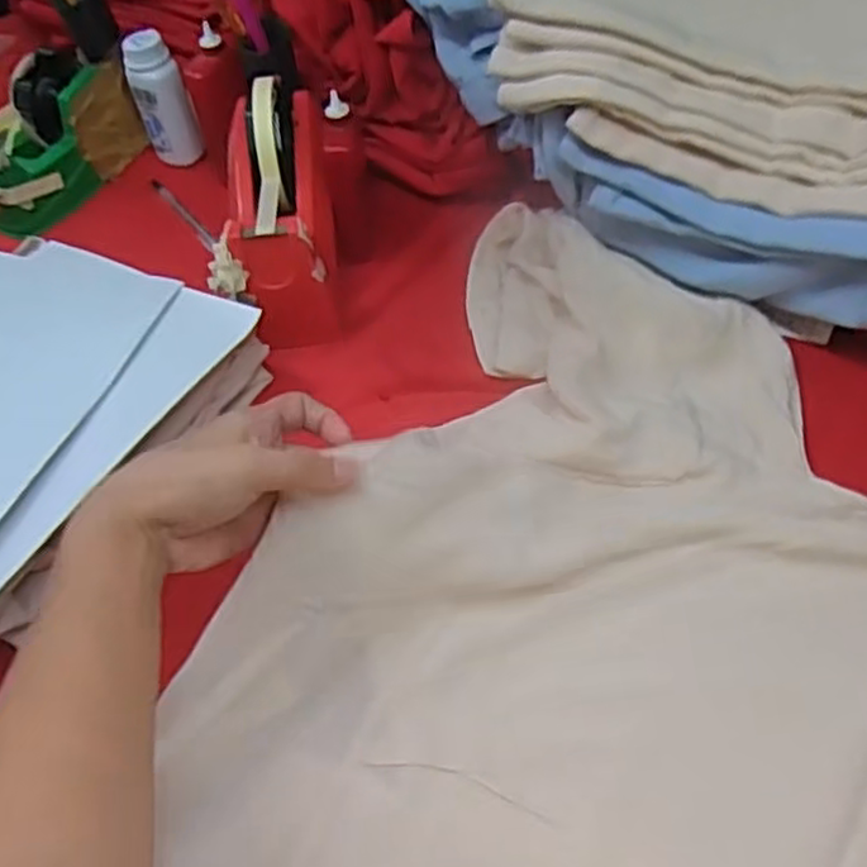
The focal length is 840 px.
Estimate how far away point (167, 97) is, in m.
0.69
